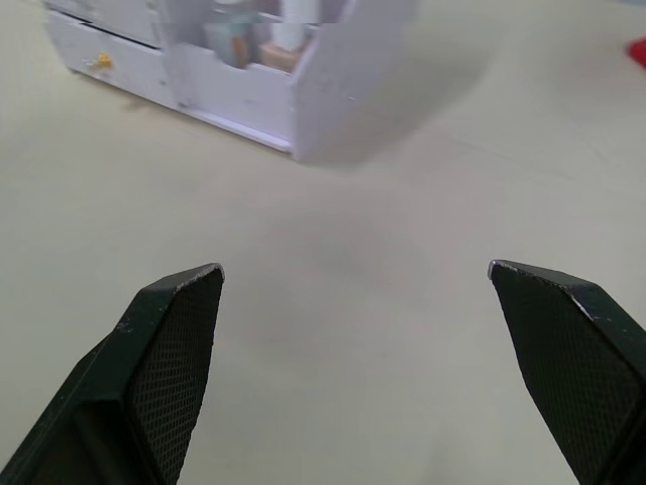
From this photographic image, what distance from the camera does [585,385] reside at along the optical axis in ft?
0.217

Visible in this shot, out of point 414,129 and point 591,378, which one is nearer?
point 591,378

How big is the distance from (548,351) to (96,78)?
423 millimetres

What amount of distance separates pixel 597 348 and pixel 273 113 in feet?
0.859

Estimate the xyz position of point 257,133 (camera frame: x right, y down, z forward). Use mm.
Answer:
(-50, -80, 308)

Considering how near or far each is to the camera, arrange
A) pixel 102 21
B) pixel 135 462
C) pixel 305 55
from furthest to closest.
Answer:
pixel 102 21, pixel 305 55, pixel 135 462

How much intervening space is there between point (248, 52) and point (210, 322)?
24.3 centimetres

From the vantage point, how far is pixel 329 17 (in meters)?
0.257

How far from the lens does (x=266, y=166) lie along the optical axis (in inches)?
11.94

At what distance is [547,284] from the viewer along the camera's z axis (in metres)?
0.076

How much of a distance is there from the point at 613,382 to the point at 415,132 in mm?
291

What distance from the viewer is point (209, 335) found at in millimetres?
89

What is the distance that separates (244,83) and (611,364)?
0.903 feet

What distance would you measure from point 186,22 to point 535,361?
0.313 metres

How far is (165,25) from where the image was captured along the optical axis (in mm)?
280

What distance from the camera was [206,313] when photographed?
0.288 ft

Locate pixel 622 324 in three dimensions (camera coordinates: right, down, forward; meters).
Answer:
(0.049, 0.014, 0.064)

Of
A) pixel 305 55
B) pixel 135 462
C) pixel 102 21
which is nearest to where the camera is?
pixel 135 462

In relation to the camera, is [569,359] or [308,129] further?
[308,129]

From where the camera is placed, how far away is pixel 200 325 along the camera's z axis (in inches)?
3.27

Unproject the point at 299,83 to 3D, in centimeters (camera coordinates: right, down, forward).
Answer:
(-1.5, -9.9, 25.7)

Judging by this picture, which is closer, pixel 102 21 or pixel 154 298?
pixel 154 298

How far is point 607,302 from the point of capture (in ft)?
0.224
